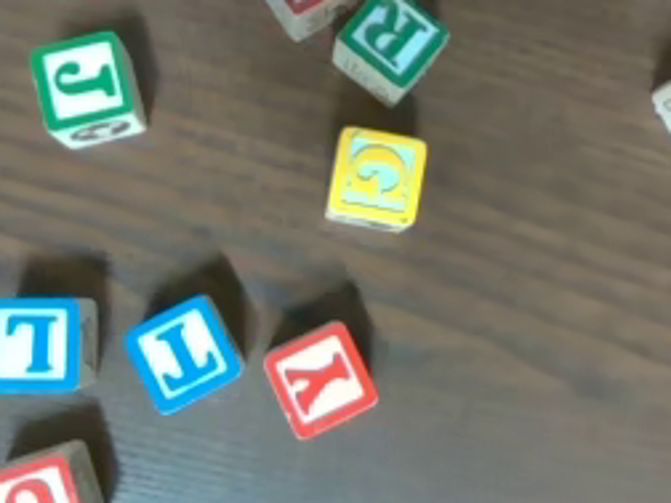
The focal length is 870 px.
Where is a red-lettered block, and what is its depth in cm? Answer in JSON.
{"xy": [320, 376], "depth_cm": 28.6}
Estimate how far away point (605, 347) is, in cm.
32.6
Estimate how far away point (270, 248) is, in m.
0.319
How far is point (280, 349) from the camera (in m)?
0.287
